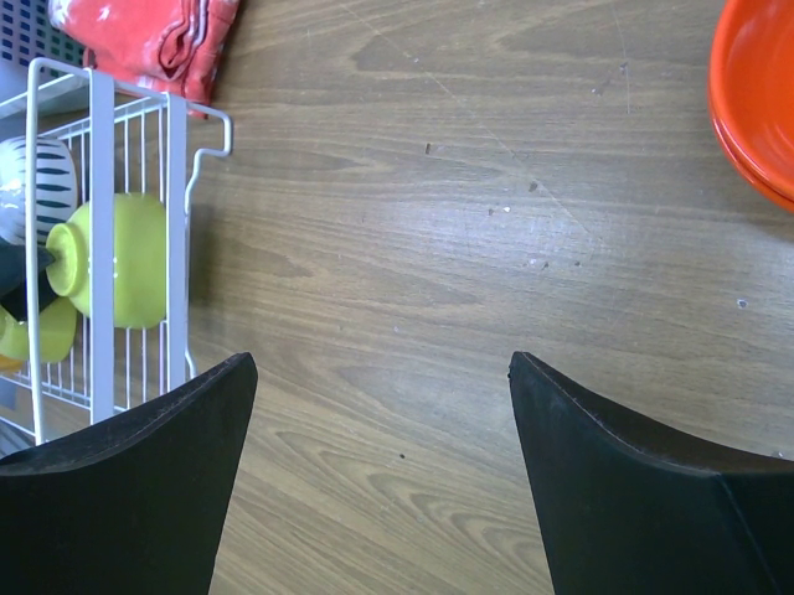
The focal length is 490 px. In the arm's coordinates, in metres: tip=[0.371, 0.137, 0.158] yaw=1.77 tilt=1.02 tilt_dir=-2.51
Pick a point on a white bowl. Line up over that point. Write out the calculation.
White bowl: pixel (56, 180)
Going straight down, the gripper lands at: (534, 337)
Gap right in the picture ~ -0.414 m
Gap up in the picture ~ 0.137 m
Picture right, in the arm's axes = (cos(yaw), sin(yaw)) = (cos(1.77), sin(1.77)) = (-0.198, 0.980)
Picture up, in the arm's axes = (-sin(yaw), cos(yaw)) = (-0.980, -0.198)
Move = gap right * picture right + gap up * picture up = -0.414 * (-0.198, 0.980) + 0.137 * (-0.980, -0.198) = (-0.052, -0.433) m
New position = tip + move = (0.371, 0.137) + (-0.052, -0.433) = (0.319, -0.296) m
Length of the move = sqrt((-0.052)**2 + (-0.433)**2) = 0.436 m
Lined up to begin with (within 0.02 m)? 0.436 >= 0.02, so no
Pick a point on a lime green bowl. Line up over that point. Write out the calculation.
Lime green bowl: pixel (139, 213)
Going straight down, the gripper lands at: (534, 337)
Gap right in the picture ~ -0.272 m
Gap up in the picture ~ 0.090 m
Picture right, in the arm's axes = (cos(yaw), sin(yaw)) = (cos(1.77), sin(1.77)) = (-0.198, 0.980)
Picture up, in the arm's axes = (-sin(yaw), cos(yaw)) = (-0.980, -0.198)
Move = gap right * picture right + gap up * picture up = -0.272 * (-0.198, 0.980) + 0.090 * (-0.980, -0.198) = (-0.034, -0.284) m
New position = tip + move = (0.371, 0.137) + (-0.034, -0.284) = (0.337, -0.147) m
Length of the move = sqrt((-0.034)**2 + (-0.284)**2) = 0.286 m
Lined up to begin with (within 0.02 m)? 0.286 >= 0.02, so no
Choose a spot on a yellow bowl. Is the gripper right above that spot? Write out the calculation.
Yellow bowl: pixel (58, 316)
Going straight down, the gripper lands at: (534, 337)
Gap right in the picture ~ -0.431 m
Gap up in the picture ~ 0.013 m
Picture right, in the arm's axes = (cos(yaw), sin(yaw)) = (cos(1.77), sin(1.77)) = (-0.198, 0.980)
Picture up, in the arm's axes = (-sin(yaw), cos(yaw)) = (-0.980, -0.198)
Move = gap right * picture right + gap up * picture up = -0.431 * (-0.198, 0.980) + 0.013 * (-0.980, -0.198) = (0.073, -0.425) m
New position = tip + move = (0.371, 0.137) + (0.073, -0.425) = (0.444, -0.288) m
Length of the move = sqrt(0.073**2 + (-0.425)**2) = 0.431 m
Lined up (within 0.02 m)? 0.431 >= 0.02, so no
